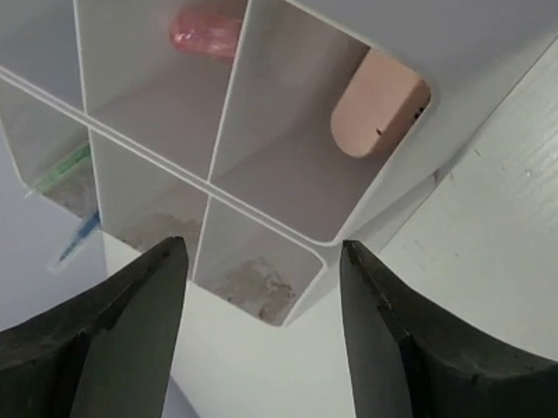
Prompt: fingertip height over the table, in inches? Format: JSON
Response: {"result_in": 4.3}

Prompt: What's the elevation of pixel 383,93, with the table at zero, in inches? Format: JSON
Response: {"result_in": 1.7}

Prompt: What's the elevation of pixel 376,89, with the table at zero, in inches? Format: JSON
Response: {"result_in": 1.7}

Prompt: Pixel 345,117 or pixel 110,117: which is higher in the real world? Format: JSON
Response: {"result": "pixel 110,117"}

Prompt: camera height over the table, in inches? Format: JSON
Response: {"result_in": 6.7}

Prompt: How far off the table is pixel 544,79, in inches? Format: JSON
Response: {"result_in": 0.0}

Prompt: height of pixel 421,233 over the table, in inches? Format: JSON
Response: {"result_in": 0.0}

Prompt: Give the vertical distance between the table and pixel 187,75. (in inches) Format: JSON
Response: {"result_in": 2.8}

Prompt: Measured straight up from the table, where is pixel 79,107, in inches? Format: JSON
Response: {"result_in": 4.5}

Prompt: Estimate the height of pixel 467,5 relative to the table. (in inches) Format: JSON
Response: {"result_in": 1.6}

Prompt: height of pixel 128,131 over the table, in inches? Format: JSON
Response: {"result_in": 4.1}

